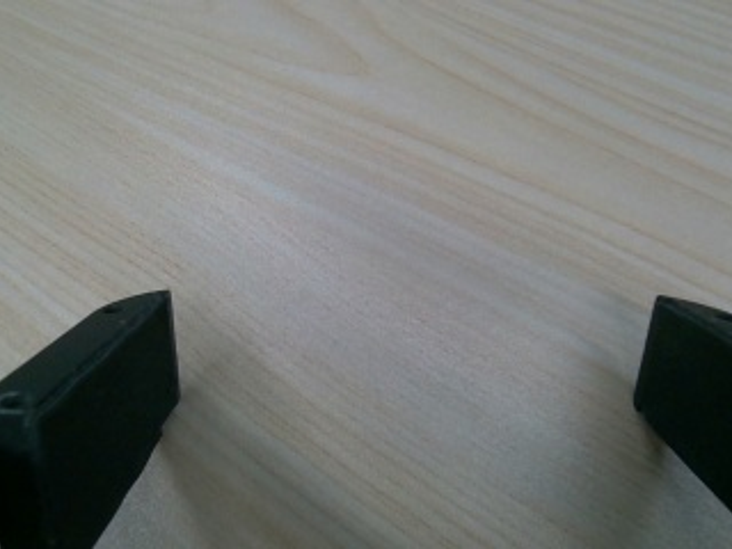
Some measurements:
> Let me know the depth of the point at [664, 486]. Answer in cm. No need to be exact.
9 cm.
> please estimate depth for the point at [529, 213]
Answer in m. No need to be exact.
It's 0.12 m away.
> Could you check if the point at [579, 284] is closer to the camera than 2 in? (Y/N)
N
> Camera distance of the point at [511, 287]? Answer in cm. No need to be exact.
Approximately 11 cm.
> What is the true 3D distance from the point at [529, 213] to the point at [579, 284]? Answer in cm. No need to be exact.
2 cm
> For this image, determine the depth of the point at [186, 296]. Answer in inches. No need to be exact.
It's roughly 4 in from the lens.
